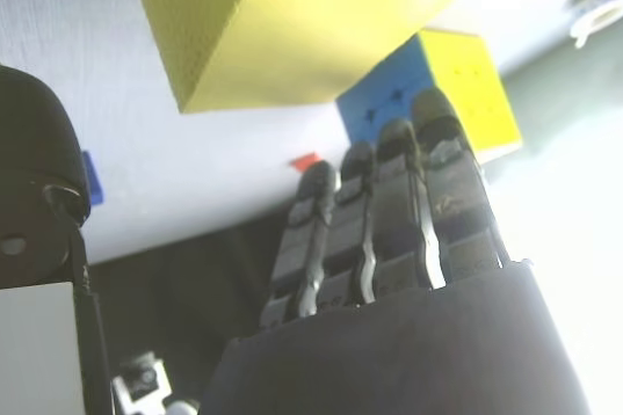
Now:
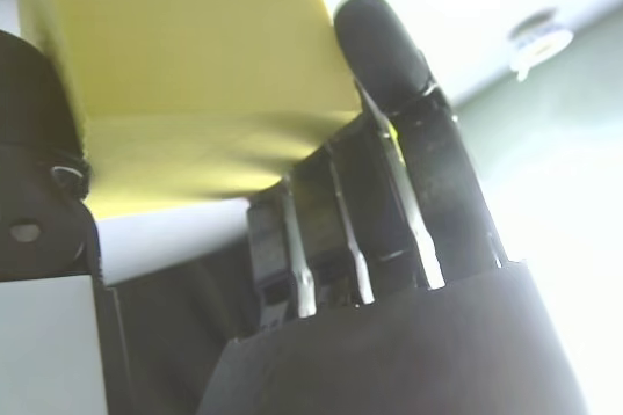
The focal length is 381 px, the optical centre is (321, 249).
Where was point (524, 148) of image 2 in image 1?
[577, 118]
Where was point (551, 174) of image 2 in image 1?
[603, 144]
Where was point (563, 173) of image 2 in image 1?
[615, 143]
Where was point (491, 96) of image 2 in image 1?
[545, 64]
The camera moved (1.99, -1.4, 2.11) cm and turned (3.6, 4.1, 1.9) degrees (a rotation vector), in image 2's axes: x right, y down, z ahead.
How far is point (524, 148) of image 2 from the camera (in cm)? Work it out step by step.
Same point in image 1: (577, 118)
Lens distortion: small
Without the rotation = (577, 118) rotated by (-3.6, -4.1, -1.9) degrees = (531, 142)
Parallax in x = 531 − 524 = 7 px, too small to triangulate
Depth by eye ≈ 39.9 cm
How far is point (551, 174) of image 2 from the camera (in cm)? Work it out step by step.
Same point in image 1: (603, 144)
Lens distortion: small
Without the rotation = (603, 144) rotated by (-3.6, -4.1, -1.9) degrees = (556, 165)
Parallax in y = 165 − 174 = -9 px, too small to triangulate
Depth by eye ≈ 39.0 cm
